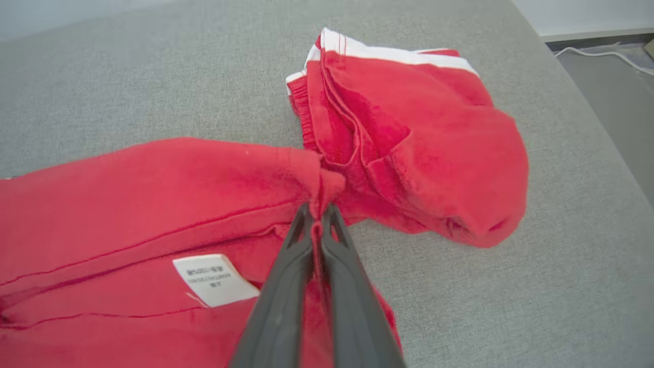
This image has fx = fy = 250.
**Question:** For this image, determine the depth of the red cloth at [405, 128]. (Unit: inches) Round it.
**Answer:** 5

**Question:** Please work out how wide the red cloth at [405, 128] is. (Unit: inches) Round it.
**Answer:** 6

